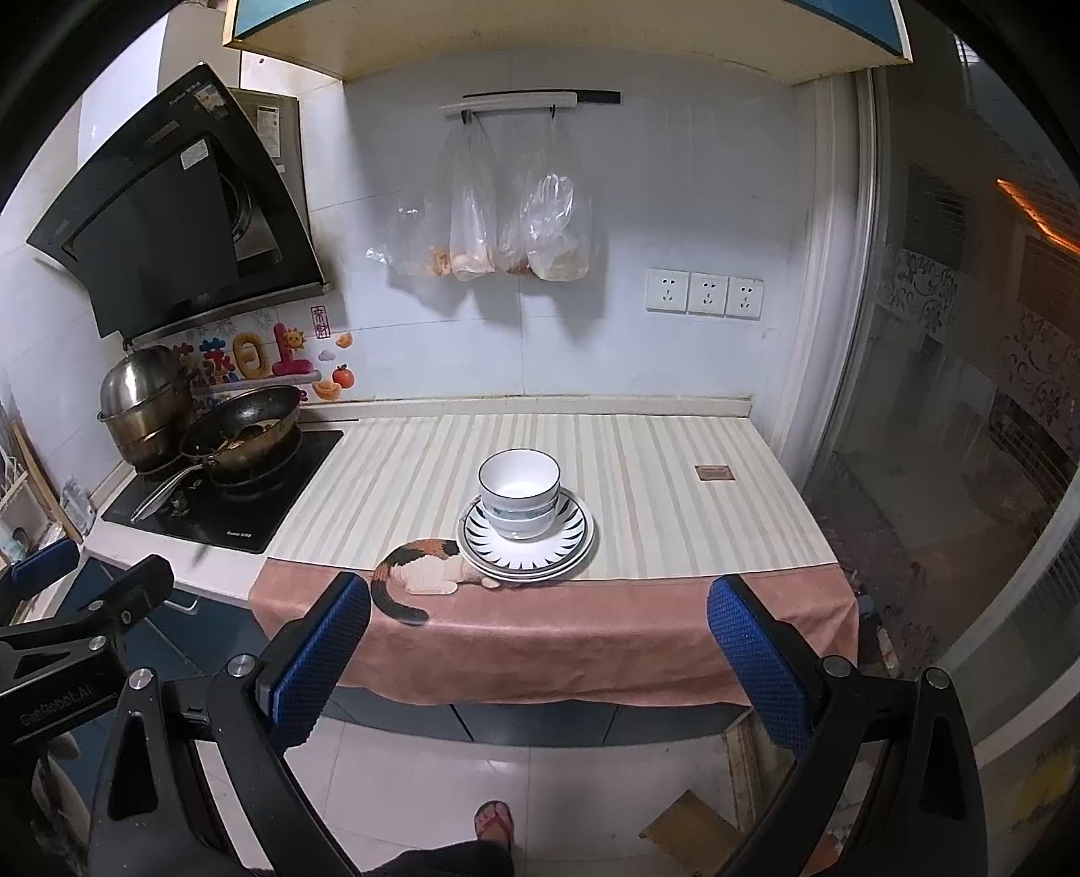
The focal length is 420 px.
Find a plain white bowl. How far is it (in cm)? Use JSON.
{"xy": [515, 528], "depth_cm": 56.9}
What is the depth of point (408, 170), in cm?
64.2
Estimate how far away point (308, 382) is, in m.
0.928
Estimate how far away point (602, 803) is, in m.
0.833
